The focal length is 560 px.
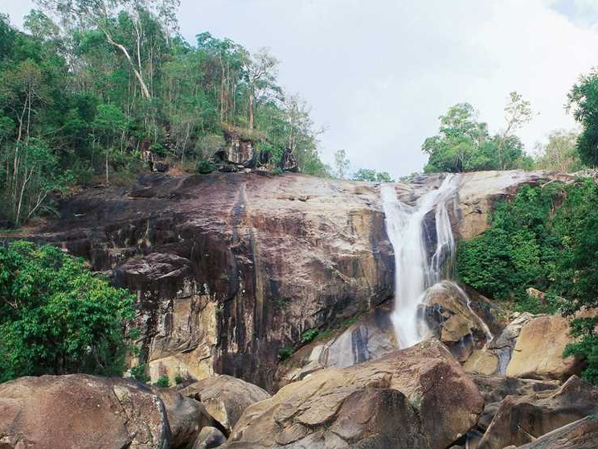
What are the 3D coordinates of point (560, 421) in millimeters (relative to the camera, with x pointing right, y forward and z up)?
(4589, 9961, -3450)

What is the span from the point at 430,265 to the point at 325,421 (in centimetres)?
1557

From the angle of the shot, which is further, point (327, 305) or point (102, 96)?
point (102, 96)

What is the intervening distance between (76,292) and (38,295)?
937 millimetres

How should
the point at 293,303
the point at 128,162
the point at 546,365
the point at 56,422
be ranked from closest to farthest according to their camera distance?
1. the point at 56,422
2. the point at 546,365
3. the point at 293,303
4. the point at 128,162

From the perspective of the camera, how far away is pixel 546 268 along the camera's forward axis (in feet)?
82.6

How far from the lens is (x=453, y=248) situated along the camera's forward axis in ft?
84.8

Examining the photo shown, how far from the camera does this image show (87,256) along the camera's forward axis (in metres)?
21.9

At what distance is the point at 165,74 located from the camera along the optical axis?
36883mm

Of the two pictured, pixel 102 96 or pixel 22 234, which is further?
pixel 102 96

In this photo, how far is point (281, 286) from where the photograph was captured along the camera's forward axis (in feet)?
74.0

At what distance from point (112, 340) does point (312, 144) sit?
2982cm

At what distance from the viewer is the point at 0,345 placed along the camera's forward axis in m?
12.4

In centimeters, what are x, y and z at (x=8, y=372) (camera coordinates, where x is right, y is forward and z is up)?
(-641, 1224, -327)

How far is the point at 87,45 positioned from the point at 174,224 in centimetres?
2132

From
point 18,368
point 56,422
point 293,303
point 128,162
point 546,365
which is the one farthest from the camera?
point 128,162

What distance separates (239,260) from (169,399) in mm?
10104

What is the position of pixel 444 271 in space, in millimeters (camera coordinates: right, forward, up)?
(6407, 24881, -2068)

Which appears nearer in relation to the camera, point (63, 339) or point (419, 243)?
point (63, 339)

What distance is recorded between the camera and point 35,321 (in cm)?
1244

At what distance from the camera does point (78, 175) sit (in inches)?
1132

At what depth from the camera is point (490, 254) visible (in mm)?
25079

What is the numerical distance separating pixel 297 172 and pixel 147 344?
53.8 ft
